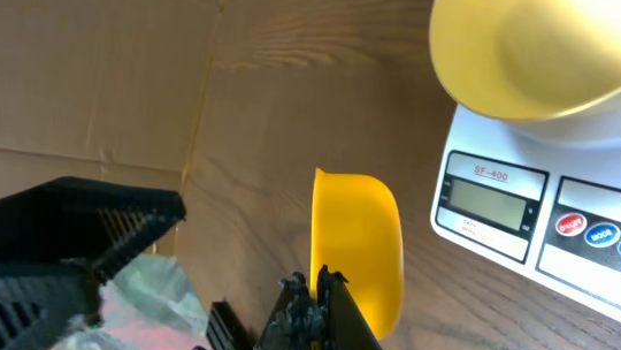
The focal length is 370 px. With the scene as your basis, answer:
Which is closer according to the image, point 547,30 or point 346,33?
point 547,30

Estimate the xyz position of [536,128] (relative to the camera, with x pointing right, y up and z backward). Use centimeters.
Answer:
(12.1, 2.5, -20.1)

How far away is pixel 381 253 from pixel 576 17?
170 millimetres

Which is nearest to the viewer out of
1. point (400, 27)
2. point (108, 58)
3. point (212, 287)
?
point (400, 27)

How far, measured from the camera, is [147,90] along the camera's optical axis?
0.81 metres

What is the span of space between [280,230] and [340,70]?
215 mm

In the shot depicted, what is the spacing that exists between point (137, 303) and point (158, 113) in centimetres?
49.0

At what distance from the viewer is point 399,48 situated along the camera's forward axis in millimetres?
347

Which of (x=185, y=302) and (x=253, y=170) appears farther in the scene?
(x=185, y=302)

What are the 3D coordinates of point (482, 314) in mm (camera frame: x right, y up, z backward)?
(115, -93, -250)

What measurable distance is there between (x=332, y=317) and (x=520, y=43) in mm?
207

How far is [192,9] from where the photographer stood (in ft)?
2.68

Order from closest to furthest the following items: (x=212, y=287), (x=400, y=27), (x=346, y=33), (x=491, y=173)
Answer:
(x=491, y=173)
(x=400, y=27)
(x=346, y=33)
(x=212, y=287)

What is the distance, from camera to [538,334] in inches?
8.66

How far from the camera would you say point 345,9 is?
0.43 metres

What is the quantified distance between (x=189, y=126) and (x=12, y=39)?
14.11 inches

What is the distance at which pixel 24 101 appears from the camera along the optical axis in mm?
705

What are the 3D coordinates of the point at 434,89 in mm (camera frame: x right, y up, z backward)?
(101, 70, -307)

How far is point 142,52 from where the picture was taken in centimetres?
78.6

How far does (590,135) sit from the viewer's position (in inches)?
7.17

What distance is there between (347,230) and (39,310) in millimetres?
100

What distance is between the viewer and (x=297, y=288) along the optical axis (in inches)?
3.31

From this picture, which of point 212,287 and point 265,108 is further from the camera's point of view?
point 212,287
